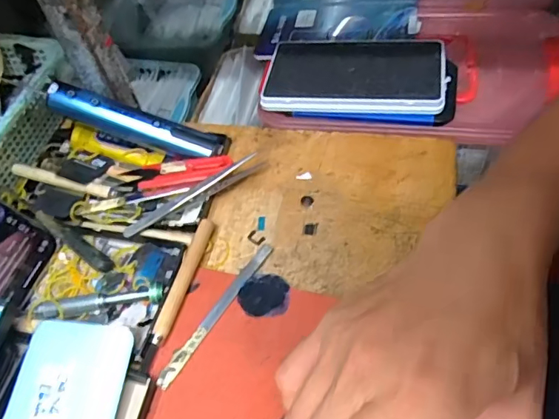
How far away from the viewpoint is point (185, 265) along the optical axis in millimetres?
374

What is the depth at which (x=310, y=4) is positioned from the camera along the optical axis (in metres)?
0.617

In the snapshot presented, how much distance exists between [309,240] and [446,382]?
217 mm

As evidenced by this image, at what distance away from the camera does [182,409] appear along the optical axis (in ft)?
1.053

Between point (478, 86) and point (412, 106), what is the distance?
8.5 cm

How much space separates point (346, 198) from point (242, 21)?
1.246ft

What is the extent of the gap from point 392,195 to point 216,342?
0.184 metres

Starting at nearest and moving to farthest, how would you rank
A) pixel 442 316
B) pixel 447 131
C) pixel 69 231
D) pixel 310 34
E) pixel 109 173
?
pixel 442 316, pixel 69 231, pixel 109 173, pixel 447 131, pixel 310 34

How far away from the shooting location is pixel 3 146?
42.5 centimetres

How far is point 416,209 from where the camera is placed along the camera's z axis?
1.309ft

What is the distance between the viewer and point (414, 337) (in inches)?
7.82

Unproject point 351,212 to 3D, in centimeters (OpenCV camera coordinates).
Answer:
(5.8, 0.2, 40.5)

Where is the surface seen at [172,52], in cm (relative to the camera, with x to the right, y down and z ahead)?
(-15.9, -23.3, 73.0)

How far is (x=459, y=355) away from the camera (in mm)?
190

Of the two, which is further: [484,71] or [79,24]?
[484,71]

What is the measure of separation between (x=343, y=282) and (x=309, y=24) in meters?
0.359

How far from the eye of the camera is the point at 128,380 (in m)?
0.329

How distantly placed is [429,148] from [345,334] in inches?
10.31

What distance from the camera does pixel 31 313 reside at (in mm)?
364

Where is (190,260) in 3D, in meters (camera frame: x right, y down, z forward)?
(-0.068, 0.040, 0.378)

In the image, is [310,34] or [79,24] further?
[310,34]

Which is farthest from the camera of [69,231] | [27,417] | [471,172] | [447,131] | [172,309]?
[471,172]

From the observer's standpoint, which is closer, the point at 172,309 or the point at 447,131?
the point at 172,309
